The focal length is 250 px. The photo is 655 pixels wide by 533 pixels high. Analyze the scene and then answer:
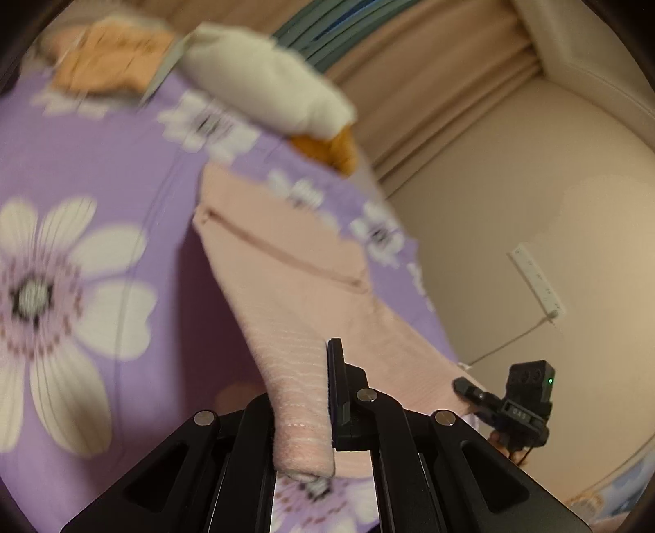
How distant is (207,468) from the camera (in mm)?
52

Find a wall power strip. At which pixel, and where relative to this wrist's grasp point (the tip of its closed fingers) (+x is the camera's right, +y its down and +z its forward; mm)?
[536,279], offset (952, -42, 718)

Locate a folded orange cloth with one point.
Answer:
(111,62)

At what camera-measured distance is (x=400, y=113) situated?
122.4cm

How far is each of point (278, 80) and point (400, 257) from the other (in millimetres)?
688

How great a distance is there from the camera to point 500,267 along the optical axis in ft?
3.31

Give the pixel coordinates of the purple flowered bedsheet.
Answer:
[102, 172]

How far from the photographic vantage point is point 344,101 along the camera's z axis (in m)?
0.59

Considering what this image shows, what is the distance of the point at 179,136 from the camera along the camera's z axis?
14.61 inches

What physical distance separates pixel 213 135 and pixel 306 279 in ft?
1.28

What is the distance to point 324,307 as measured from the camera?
1.257 ft

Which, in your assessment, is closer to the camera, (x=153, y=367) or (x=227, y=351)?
(x=153, y=367)

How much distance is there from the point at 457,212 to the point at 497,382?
3.096 ft

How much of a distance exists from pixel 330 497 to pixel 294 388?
20.8 centimetres

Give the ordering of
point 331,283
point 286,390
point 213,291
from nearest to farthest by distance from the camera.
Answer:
point 286,390 < point 213,291 < point 331,283

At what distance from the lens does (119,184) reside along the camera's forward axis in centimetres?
22.3

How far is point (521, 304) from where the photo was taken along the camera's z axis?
882mm

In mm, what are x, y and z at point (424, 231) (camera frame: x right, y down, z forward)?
(589, -298, 1422)

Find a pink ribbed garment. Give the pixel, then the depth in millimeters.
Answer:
(295,287), 363 millimeters

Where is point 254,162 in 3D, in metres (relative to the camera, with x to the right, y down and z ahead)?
(-0.164, -0.270, 0.518)
